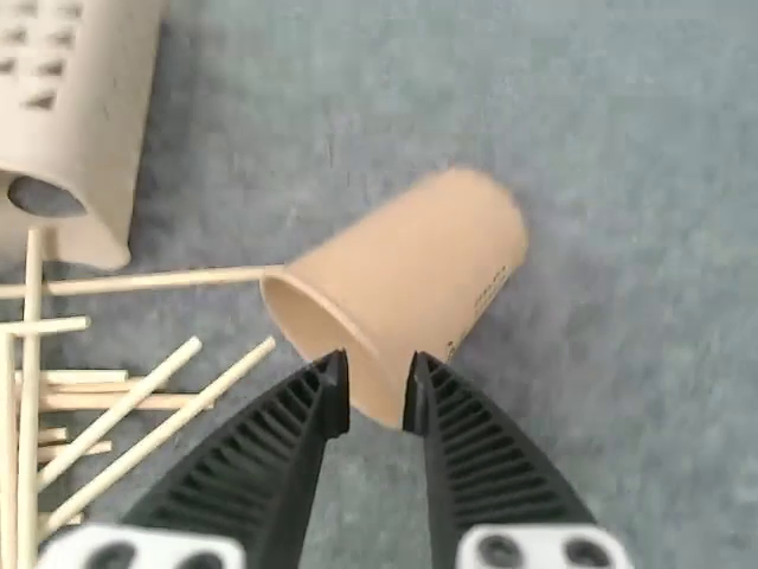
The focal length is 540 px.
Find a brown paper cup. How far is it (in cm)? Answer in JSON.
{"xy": [398, 285], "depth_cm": 17.4}
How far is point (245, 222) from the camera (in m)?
0.246
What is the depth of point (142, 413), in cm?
21.1
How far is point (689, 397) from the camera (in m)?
0.224
